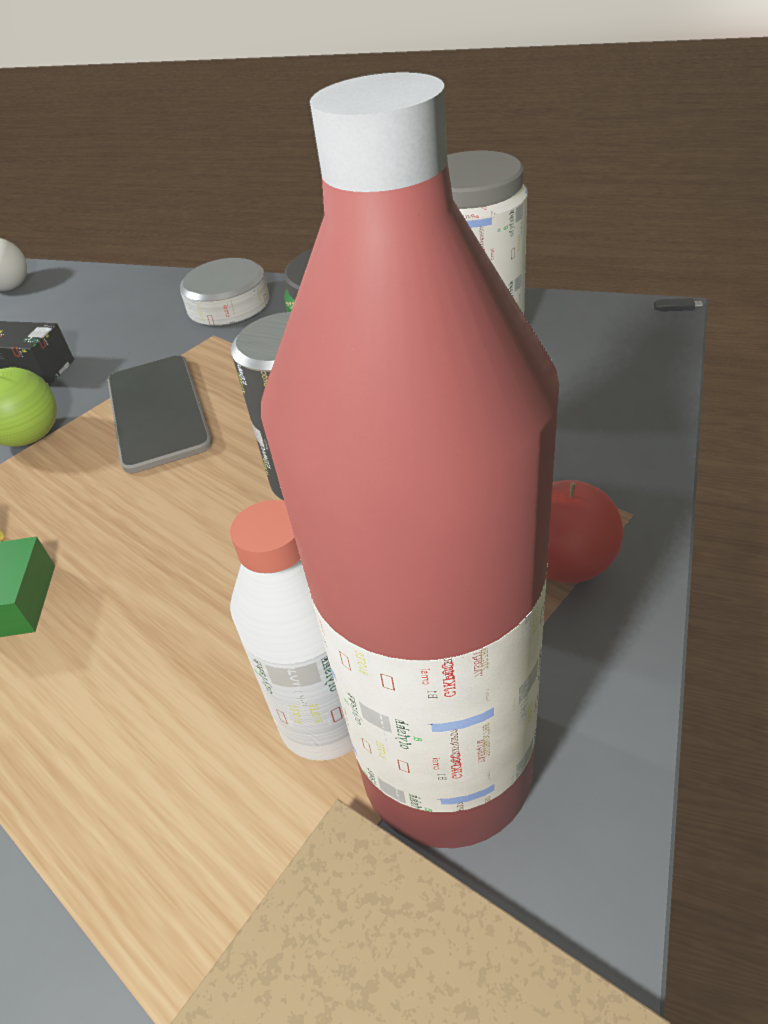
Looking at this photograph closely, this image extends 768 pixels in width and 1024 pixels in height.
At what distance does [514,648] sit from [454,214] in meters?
0.144

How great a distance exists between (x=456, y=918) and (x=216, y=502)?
0.334 m

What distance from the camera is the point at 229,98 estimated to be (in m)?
4.061

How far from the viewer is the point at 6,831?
1.240 ft

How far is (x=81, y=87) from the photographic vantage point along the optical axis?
4.616m

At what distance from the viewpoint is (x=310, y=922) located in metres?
0.308

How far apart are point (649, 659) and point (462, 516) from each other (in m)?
0.260

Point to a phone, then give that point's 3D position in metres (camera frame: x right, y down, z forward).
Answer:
(157, 414), at (-0.190, -0.082, 0.619)

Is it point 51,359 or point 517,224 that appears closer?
point 517,224

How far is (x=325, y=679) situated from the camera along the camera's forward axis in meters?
0.340

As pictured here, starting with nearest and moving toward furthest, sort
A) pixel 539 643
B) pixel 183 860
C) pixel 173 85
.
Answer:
pixel 539 643, pixel 183 860, pixel 173 85

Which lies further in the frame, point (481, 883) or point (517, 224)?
point (517, 224)

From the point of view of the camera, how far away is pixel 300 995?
290mm

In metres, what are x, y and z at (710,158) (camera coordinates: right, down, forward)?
(1.219, -1.319, 2.748)

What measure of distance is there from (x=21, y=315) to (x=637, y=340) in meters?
0.636

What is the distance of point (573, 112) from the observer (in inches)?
129.14

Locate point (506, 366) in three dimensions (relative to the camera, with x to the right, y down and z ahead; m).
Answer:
(0.031, -0.037, 0.188)

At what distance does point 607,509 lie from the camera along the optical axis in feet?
1.388
